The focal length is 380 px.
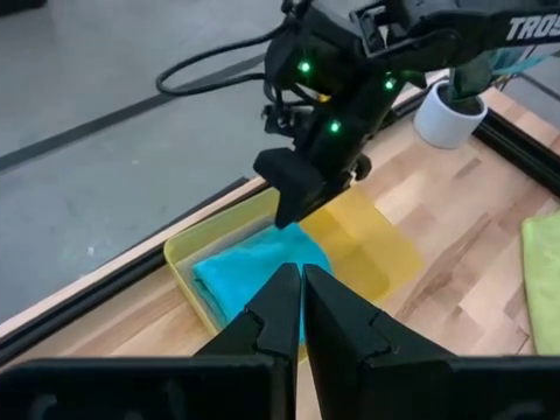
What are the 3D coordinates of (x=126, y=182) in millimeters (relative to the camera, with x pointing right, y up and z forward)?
(-625, 112, 1514)

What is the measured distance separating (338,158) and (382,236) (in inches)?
7.64

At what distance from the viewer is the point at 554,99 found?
99.54 inches

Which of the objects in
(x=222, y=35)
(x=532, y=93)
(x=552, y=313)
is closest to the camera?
(x=552, y=313)

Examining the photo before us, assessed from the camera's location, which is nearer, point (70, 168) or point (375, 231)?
point (375, 231)

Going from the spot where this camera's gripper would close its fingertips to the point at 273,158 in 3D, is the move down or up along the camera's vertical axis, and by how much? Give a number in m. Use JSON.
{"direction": "up", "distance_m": 0.068}

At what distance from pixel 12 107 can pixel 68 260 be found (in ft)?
2.853

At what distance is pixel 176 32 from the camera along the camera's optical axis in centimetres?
217.5

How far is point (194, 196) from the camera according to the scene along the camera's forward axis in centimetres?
153.1

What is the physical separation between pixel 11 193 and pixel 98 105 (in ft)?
1.896

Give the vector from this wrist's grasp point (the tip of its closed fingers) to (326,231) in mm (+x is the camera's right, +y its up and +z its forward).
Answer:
(58, -10, 419)

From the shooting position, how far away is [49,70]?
71.64 inches

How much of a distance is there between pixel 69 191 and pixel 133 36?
1107 mm

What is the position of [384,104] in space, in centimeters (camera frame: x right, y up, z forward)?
(10.0, 10.2, 36.8)

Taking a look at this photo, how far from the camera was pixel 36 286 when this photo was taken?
1.205m

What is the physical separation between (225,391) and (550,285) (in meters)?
0.639

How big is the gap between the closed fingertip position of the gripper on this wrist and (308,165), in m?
0.264

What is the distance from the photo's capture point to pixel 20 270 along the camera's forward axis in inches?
48.32

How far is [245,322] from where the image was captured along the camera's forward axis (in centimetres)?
6.9

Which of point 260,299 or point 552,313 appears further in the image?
point 552,313

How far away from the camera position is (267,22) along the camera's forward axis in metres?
2.388

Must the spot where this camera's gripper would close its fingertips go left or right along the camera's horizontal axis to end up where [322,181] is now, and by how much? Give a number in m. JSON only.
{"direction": "right", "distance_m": 0.034}

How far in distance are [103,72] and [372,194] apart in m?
1.788

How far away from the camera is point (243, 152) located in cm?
172.3

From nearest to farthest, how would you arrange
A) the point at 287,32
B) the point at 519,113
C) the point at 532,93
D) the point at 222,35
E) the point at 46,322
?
the point at 287,32
the point at 46,322
the point at 519,113
the point at 222,35
the point at 532,93

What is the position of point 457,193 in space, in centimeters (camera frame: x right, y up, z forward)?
(28.8, 2.7, 62.2)

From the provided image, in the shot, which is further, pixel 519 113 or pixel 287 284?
pixel 519 113
